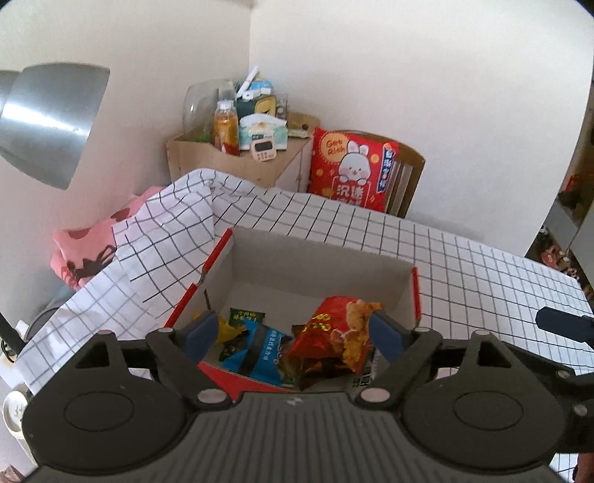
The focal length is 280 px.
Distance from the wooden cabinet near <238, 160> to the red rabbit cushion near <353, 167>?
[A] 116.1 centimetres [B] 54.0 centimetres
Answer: B
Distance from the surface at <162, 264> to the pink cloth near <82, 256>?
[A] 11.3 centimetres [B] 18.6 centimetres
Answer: B
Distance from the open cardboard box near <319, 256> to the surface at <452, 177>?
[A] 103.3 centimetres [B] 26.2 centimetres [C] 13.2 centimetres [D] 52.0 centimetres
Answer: A
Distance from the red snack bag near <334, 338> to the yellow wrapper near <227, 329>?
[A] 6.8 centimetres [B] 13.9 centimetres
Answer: B
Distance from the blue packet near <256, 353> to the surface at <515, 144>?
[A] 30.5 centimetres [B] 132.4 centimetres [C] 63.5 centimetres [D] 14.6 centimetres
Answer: B
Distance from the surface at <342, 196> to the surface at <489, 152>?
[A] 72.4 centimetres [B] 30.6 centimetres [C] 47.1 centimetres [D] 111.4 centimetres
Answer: A
